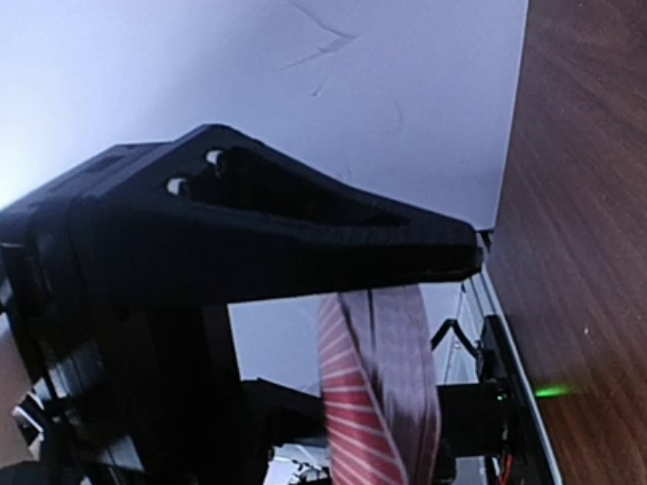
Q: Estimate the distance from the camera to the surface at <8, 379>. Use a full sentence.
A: The distance between the lens and the surface at <8, 379> is 10.7 centimetres.
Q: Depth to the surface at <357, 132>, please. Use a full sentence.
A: As far as I can tell, the surface at <357, 132> is 51.8 centimetres from the camera.
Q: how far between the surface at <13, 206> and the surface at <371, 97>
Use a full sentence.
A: Going straight from the surface at <13, 206> to the surface at <371, 97> covers 42.6 centimetres.
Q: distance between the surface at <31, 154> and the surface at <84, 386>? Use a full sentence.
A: distance from the surface at <31, 154> to the surface at <84, 386> is roughly 52.9 centimetres
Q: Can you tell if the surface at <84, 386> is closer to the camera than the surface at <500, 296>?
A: yes
